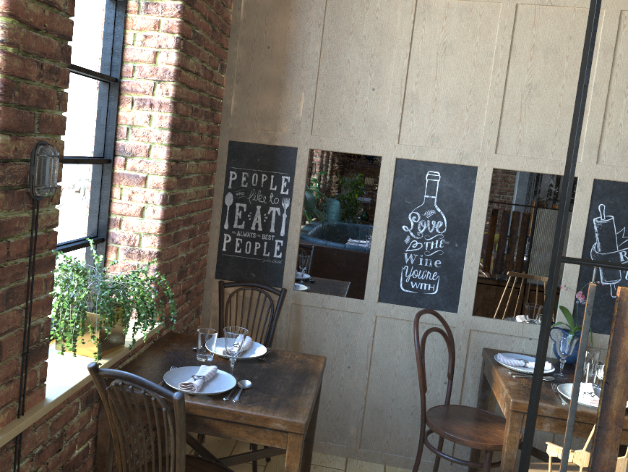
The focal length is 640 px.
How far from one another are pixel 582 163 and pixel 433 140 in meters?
0.73

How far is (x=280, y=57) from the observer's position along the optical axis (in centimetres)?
335

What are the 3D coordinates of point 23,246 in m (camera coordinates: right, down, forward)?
(-0.76, 0.03, 1.61)

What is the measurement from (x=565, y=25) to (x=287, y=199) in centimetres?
162

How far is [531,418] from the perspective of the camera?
1.64 metres

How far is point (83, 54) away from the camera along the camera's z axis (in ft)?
7.80

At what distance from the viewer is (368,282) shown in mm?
3420

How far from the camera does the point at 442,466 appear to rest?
349 cm

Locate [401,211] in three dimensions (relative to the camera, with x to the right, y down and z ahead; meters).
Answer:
(0.45, -0.13, 3.37)

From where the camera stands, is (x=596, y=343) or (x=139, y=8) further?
(x=596, y=343)

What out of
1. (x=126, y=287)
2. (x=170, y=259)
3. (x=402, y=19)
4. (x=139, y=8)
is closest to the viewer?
(x=126, y=287)

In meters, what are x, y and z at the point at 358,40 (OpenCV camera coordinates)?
(0.23, -1.01, 3.30)

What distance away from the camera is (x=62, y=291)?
2282mm

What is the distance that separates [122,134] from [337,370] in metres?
1.72

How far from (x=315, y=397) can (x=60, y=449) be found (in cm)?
92

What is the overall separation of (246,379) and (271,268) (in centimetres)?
107

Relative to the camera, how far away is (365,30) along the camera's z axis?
129 inches

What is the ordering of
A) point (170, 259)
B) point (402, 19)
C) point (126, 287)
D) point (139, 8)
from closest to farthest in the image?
point (126, 287) → point (139, 8) → point (170, 259) → point (402, 19)

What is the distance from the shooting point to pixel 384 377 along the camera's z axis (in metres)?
3.48

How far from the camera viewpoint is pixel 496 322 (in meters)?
3.37

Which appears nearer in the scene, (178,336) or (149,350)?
(149,350)

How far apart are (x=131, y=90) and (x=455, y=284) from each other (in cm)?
189
